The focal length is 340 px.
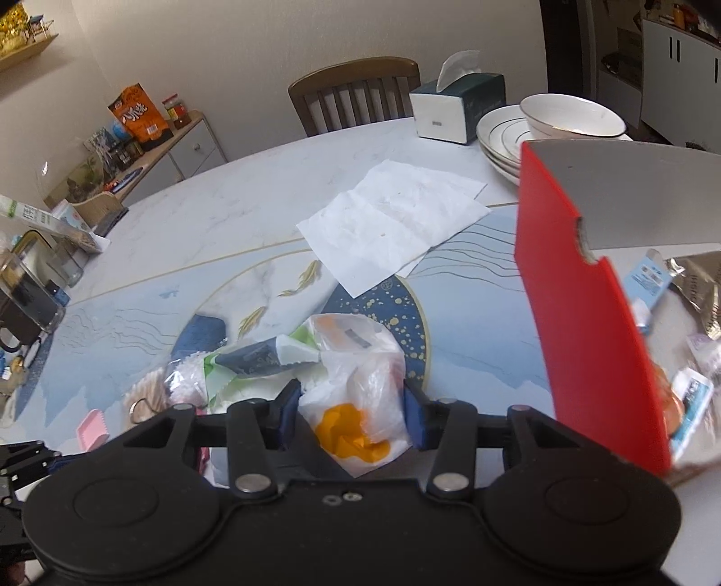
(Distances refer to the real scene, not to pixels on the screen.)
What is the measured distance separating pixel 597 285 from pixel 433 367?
5.10 inches

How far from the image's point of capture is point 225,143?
1159 millimetres

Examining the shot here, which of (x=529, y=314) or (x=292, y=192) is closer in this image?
(x=529, y=314)

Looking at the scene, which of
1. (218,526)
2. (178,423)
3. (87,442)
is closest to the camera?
(218,526)

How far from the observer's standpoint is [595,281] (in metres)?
0.120

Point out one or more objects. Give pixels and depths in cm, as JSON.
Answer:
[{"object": "plastic bag", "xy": [356, 388], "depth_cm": 12.0}, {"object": "red box", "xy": [581, 316], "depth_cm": 13.8}]

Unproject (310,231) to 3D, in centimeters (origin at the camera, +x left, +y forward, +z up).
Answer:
(4.8, 36.0, 8.3)

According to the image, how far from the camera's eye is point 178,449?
6.3cm

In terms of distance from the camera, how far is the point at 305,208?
1.300 ft

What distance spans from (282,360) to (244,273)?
244 mm

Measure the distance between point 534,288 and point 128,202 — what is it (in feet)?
2.974

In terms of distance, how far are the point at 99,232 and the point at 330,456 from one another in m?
0.812

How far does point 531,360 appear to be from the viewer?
0.206 metres

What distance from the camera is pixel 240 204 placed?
0.455 metres

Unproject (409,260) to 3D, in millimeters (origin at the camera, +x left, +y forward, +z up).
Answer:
(-49, 292, 42)

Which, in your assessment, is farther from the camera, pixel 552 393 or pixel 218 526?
pixel 552 393

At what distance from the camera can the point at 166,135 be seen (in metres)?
0.929

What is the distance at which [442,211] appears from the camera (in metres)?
0.322
